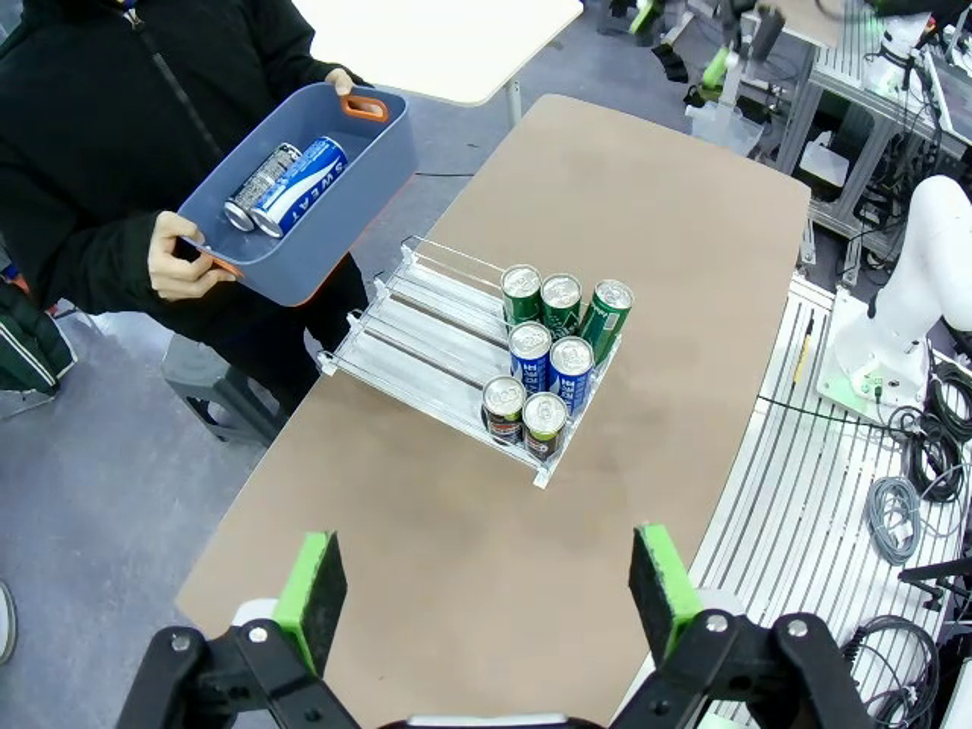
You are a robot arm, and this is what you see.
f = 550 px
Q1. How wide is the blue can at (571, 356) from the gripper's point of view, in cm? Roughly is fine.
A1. Best guess: 5cm.

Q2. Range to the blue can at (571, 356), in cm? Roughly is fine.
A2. Roughly 63cm.

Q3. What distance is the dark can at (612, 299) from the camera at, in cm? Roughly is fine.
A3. The depth is 66cm.

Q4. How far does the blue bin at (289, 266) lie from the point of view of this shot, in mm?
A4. 539mm from the camera.

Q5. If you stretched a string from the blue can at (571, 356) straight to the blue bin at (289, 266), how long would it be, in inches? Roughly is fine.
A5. Roughly 13in.

